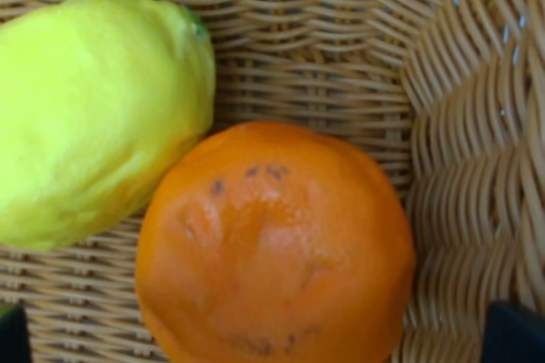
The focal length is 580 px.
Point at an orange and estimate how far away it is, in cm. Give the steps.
Pixel: (275, 260)
Edges: (140, 240), (409, 294)
Span in the image = sqrt((409 - 140)^2 + (294 - 240)^2) = 274 px
True span ≈ 6.7 cm
Depth = focal length * true span / span in the image = 580 * 6.7 / 274 = 14.2 cm
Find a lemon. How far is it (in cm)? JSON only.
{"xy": [62, 117], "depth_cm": 14.2}
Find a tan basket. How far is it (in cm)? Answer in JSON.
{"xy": [469, 146], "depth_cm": 15.4}
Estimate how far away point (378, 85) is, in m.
0.187
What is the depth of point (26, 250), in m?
0.205
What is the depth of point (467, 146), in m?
0.154
